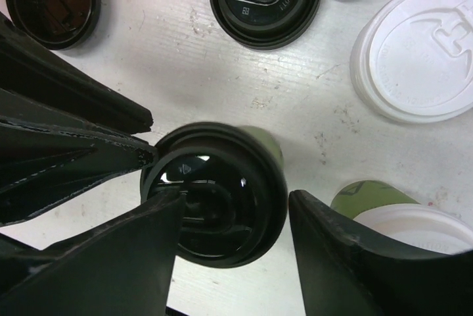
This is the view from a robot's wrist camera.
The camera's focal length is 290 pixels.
The side of the gripper that the white lid at (423, 227) is on is the right.
The black lid at (216, 164) sits 14.4 centimeters from the camera.
The distance from the camera to the white lid at (423, 227) is 14.2 centimeters.
